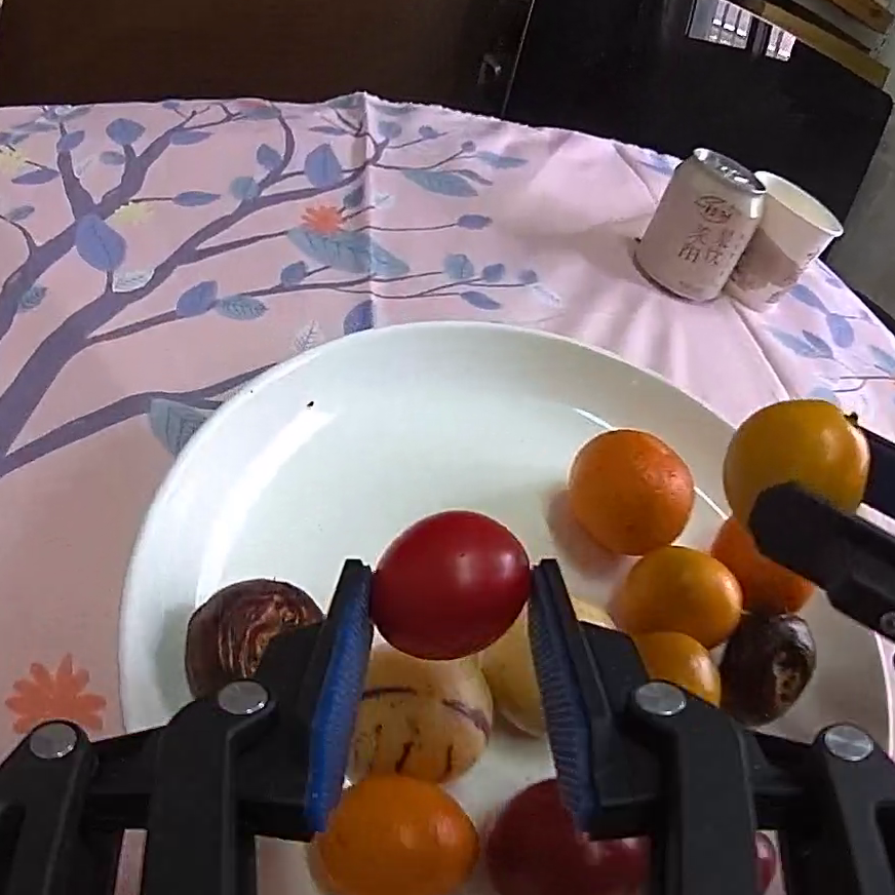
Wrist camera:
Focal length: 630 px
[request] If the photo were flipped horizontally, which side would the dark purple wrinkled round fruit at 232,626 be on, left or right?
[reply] right
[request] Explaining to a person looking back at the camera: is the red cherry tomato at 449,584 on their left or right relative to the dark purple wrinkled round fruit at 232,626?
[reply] left
